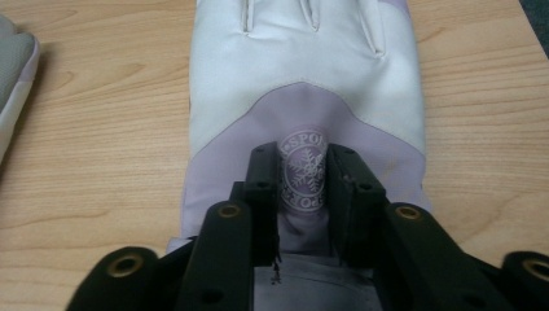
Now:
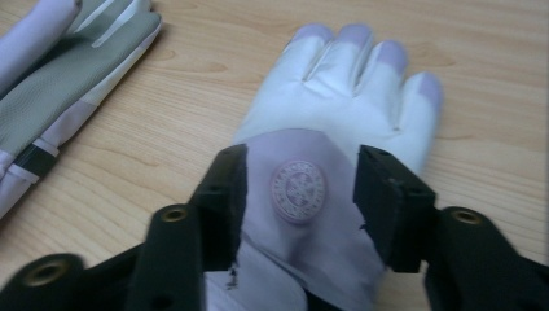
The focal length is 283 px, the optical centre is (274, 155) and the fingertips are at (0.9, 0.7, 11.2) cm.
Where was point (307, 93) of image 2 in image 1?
[259, 45]
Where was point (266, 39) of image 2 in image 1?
[176, 16]
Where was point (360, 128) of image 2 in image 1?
[342, 63]
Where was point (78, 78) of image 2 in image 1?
out of view
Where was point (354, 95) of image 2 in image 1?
[315, 28]
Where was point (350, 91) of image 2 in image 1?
[308, 24]
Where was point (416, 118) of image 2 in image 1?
[390, 30]
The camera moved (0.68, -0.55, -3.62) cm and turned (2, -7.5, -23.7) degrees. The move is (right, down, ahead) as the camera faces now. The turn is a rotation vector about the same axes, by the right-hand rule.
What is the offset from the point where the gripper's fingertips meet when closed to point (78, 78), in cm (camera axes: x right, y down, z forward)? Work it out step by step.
In image 1: out of view, so can't triangulate
Estimated depth: about 20.2 cm
Right of the camera: about -14.2 cm
Down from the camera: about -5.6 cm
From the fingertips = (right, down, depth) - fingertips = (-14.2, -5.6, 20.2) - (0.9, 0.7, 11.2) = (-15.1, -6.3, 9.0) cm
Would closing now pinch that exact spot? no
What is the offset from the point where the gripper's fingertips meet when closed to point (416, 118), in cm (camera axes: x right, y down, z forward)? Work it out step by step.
In image 1: (390, 30)
Lens distortion: small
With the camera's turn undone = (390, 30) rotated by (-2, 7.5, 23.7) degrees = (476, 101)
Parallax in x = 476 - 416 = 60 px
Pixels from centre = 476 - 274 = 202 px
Depth = (focal length * move right - pixels from centre * move ahead) / parallax = (283 * 0.68 - 202 * (-3.62)) / 60 = (192.44 - (-731.24)) / 60 = 923.68 / 60 = 15.4 cm
Right of the camera = (x - centre x) * depth / focal length = (416 - 274) * 15.4 / 283 = 7.7 cm
Down from the camera = (y - centre y) * depth / focal length = (118 - 155) * 15.4 / 283 = -2.0 cm
From the fingertips = (right, down, depth) - fingertips = (7.7, -2.0, 15.4) - (0.9, 0.7, 11.2) = (6.8, -2.7, 4.2) cm
Would closing now pinch that exact spot? no
